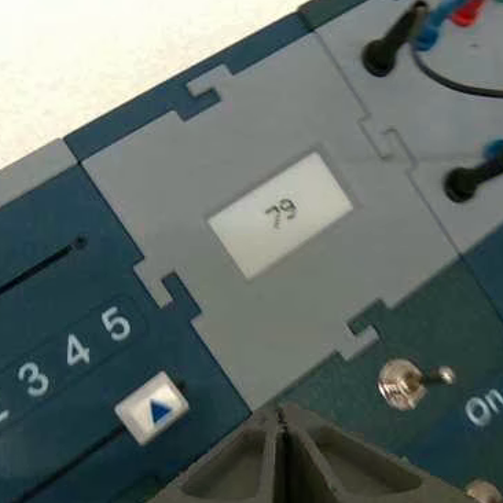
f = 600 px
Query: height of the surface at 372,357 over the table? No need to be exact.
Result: 84 mm
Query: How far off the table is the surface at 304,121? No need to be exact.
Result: 86 mm
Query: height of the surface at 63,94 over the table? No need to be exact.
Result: 0 mm
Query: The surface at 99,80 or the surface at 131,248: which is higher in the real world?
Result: the surface at 131,248
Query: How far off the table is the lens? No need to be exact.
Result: 278 mm
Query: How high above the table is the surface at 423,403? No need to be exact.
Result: 84 mm
